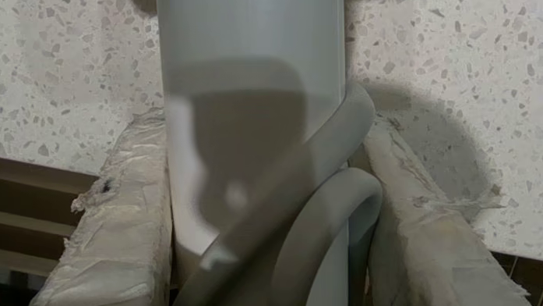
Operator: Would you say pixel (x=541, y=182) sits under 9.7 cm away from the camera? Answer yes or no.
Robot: No.
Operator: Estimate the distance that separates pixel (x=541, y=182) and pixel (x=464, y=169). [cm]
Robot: 3.3 cm.
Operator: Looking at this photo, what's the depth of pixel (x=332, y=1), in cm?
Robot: 10.1 cm.
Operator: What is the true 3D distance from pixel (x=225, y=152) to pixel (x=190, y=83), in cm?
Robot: 1.6 cm.
